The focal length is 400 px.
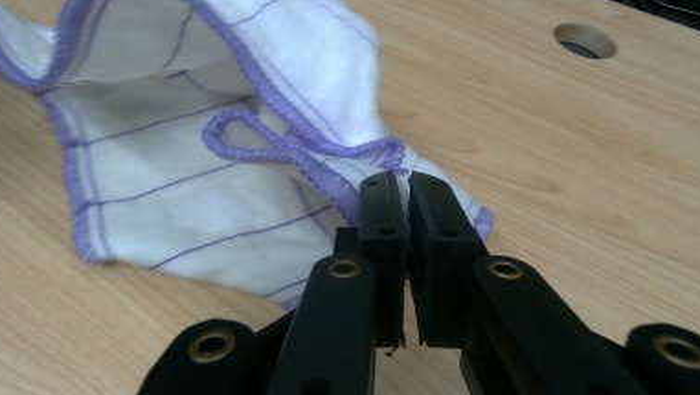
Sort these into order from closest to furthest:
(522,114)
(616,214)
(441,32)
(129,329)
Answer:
(129,329) → (616,214) → (522,114) → (441,32)

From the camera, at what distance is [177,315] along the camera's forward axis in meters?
0.162

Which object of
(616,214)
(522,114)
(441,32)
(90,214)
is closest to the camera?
(90,214)

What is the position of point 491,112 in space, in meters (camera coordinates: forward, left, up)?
(0.247, -0.089, 0.053)

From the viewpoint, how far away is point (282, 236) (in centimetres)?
18.1

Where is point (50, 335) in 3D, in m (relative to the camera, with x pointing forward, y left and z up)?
(0.155, 0.113, -0.052)

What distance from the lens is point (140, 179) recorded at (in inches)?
7.61

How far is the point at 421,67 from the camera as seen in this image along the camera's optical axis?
0.270 meters

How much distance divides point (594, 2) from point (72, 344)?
43.9 cm

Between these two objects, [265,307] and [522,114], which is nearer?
[265,307]

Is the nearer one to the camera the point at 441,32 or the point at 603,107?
the point at 603,107

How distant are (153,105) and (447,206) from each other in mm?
185

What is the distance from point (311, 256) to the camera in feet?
0.578

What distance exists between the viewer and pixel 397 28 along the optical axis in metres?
0.295

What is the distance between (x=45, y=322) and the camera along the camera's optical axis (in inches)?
6.20

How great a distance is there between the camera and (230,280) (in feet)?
0.557

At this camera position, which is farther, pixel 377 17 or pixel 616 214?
pixel 377 17

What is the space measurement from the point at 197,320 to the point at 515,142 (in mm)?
192

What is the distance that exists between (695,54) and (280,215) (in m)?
0.351

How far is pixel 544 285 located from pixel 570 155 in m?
0.195

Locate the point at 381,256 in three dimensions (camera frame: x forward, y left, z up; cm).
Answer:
(7.8, -0.6, -1.1)

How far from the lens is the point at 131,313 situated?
0.529ft
